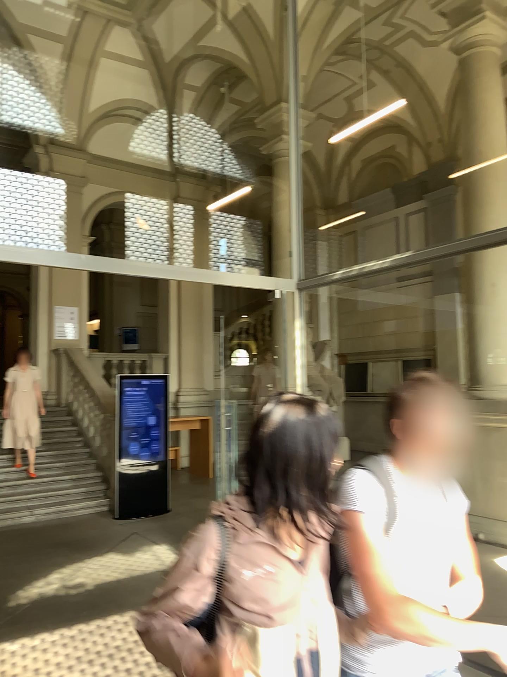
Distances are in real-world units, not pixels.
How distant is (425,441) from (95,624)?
3.34 metres

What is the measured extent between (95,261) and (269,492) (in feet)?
6.86

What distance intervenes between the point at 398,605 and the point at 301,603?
245 millimetres

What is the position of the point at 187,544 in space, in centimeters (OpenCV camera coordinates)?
(-15, 50, 131)

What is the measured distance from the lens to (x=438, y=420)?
60.3 inches

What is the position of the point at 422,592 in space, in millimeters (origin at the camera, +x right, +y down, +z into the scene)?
(469, 720, 1556)

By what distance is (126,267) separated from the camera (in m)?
3.09

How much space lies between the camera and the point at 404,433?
5.13 ft

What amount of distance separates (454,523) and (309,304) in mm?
2288

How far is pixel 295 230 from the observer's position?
3818mm

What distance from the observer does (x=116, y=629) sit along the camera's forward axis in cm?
384

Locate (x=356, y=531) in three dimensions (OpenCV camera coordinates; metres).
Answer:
(0.25, 0.49, 1.37)

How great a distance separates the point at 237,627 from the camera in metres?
1.31

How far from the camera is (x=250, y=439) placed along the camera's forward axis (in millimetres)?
1357

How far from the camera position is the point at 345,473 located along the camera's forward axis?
1.66 m

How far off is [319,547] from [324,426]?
29 centimetres

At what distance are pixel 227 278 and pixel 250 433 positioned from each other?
2327 mm

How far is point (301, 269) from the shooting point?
3799 mm
